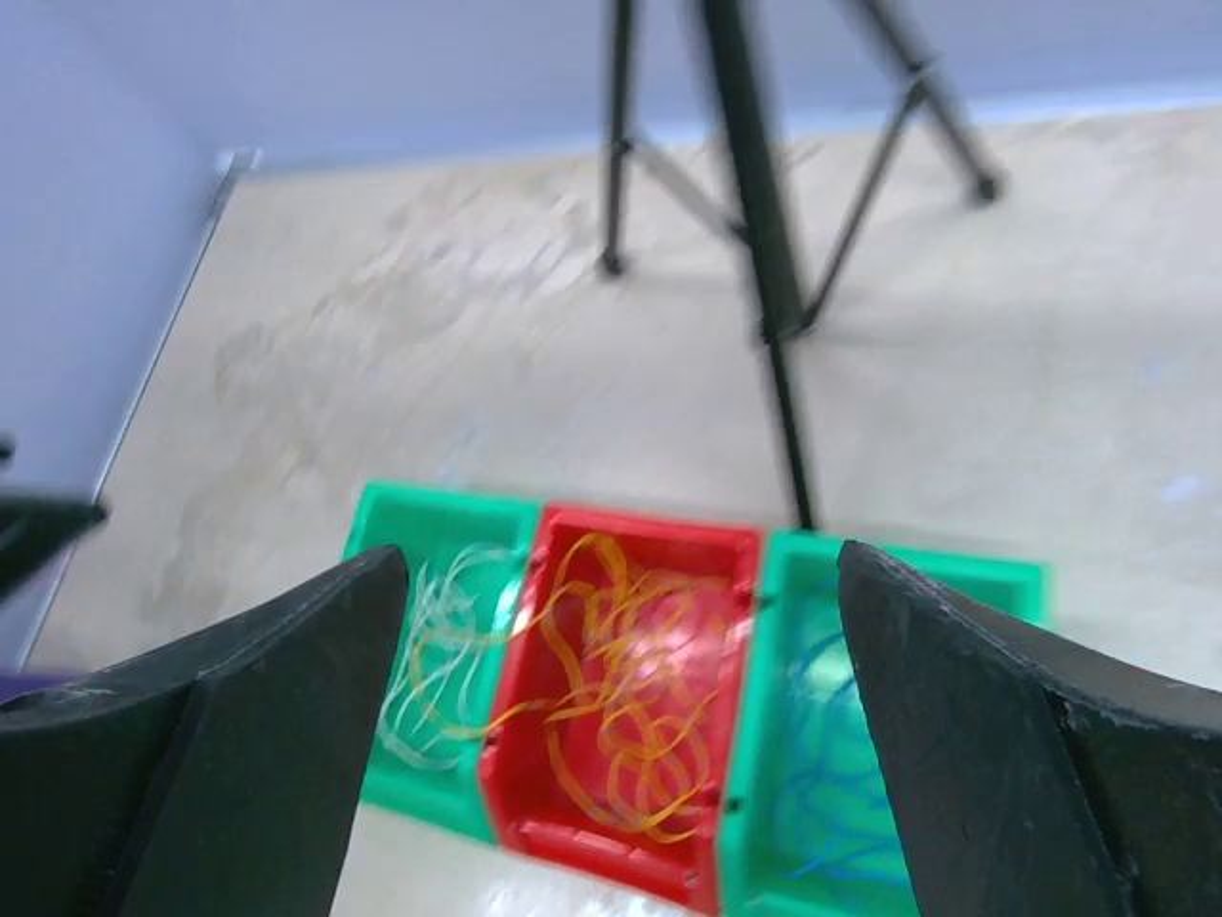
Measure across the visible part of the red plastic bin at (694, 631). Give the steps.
Physical size ≈ 17.8 cm
Edge pixels: (594, 873), (637, 517)
Apparent size = √((637 - 594)² + (873 - 517)²) = 359 px
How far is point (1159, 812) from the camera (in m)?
0.06
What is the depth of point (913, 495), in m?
0.42
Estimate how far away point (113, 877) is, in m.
0.07
